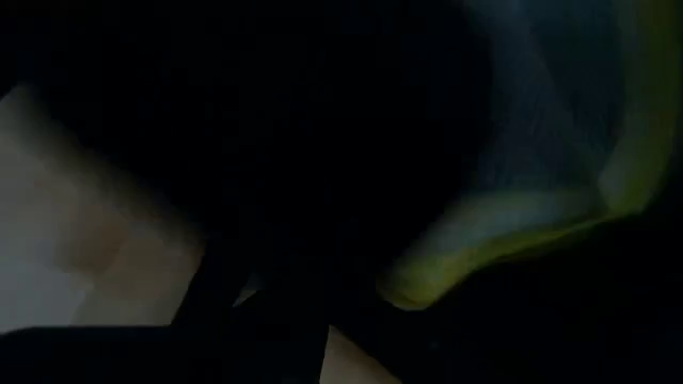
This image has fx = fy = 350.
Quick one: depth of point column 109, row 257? It's roughly 150 mm from the lens.
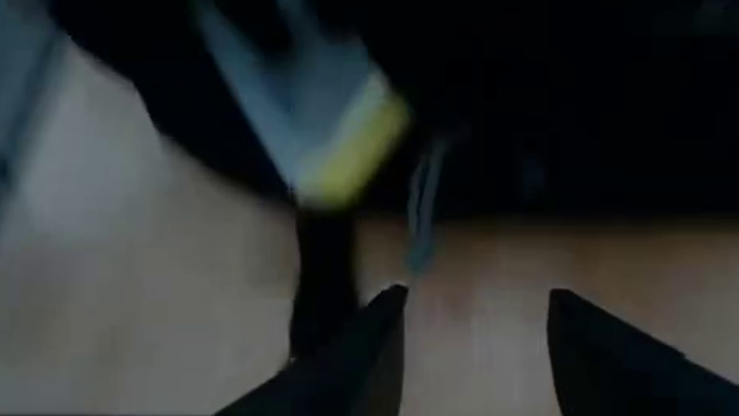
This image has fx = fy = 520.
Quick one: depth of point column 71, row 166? It's roughly 323 mm from the lens.
